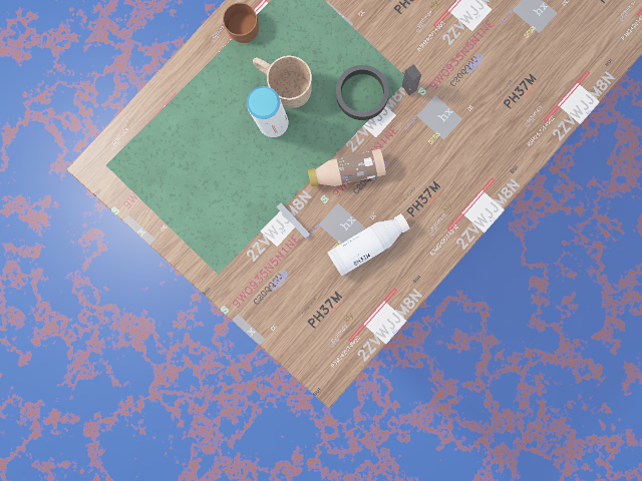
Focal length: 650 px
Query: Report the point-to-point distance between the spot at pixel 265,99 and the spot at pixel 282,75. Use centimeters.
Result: 15
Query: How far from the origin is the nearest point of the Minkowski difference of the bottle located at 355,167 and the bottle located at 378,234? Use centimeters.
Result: 7
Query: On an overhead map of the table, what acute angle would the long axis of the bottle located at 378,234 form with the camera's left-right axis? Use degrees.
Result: 31
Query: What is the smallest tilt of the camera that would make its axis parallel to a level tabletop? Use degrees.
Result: 85
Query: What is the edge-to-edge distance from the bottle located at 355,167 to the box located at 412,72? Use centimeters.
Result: 11
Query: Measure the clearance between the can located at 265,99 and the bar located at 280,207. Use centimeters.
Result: 12
